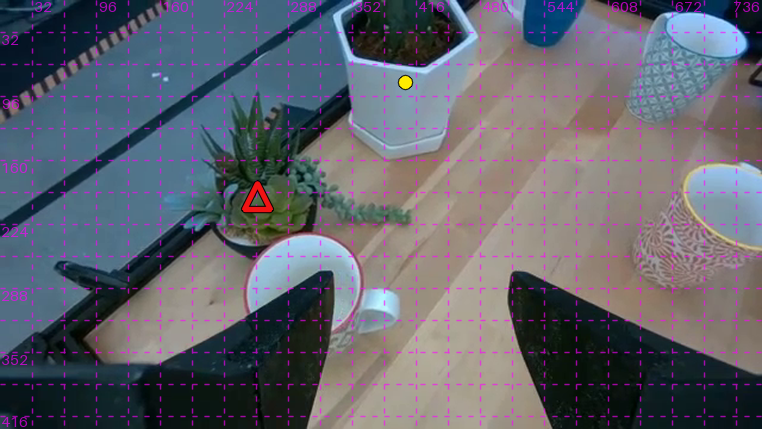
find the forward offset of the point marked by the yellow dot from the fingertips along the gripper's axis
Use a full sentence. The point marked by the yellow dot is 28.4 centimeters ahead.
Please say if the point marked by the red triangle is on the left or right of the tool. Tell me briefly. Hmm, left.
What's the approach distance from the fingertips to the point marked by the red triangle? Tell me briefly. 22.0 centimeters forward.
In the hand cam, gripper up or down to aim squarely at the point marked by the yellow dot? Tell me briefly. Up in the wrist-cam view.
